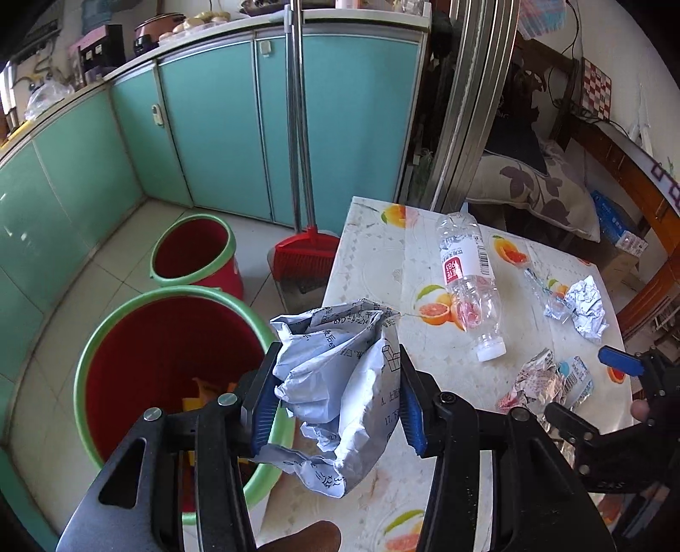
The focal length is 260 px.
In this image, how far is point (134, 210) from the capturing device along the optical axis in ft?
3.580

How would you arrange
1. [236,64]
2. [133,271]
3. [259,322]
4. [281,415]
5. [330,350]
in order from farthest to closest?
[133,271] → [236,64] → [259,322] → [281,415] → [330,350]

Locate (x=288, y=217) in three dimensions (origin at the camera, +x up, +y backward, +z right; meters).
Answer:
(0.226, -0.927, -0.170)

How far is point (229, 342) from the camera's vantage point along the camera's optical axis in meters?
0.315

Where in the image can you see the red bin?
(89,356)

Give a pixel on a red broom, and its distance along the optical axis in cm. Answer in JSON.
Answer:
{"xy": [304, 254], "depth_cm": 72.9}

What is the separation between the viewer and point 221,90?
583 millimetres

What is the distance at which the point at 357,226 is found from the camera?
36.0 centimetres

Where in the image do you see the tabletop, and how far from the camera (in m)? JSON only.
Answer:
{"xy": [374, 254], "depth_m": 0.328}

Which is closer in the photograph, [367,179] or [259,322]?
[259,322]

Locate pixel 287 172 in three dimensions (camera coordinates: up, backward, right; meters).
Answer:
(0.340, -0.775, -0.154)

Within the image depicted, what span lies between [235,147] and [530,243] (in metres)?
0.865

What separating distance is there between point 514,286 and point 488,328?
0.414 feet

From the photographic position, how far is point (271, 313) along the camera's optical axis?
30.83 inches

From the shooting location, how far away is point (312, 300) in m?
0.804

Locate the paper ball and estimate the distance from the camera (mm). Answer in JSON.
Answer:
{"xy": [340, 382], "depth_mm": 90}

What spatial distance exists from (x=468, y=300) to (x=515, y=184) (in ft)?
1.544

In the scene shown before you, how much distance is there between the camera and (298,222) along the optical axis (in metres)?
0.765

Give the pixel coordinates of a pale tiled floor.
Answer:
(54, 324)

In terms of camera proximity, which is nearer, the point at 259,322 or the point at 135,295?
the point at 259,322

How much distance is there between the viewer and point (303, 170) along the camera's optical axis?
22.17 inches

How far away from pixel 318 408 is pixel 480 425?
0.187 ft
